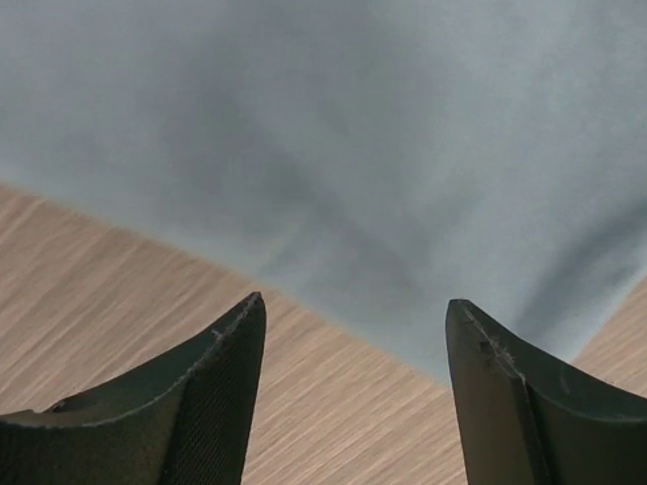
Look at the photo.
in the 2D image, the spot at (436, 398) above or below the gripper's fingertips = below
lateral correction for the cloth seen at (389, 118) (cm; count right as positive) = 1
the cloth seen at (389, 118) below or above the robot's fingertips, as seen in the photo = above
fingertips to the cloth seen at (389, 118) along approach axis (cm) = 7
